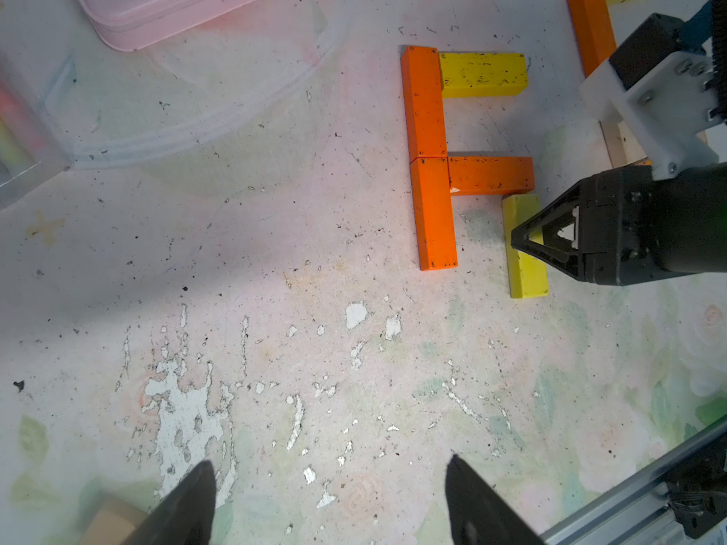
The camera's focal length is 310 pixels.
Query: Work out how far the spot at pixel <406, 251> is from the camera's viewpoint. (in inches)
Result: around 10.8 inches
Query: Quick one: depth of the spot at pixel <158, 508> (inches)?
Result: around 2.6 inches
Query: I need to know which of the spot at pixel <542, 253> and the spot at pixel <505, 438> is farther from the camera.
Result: the spot at pixel <505, 438>
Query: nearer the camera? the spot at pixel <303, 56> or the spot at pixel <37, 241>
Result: the spot at pixel <37, 241>
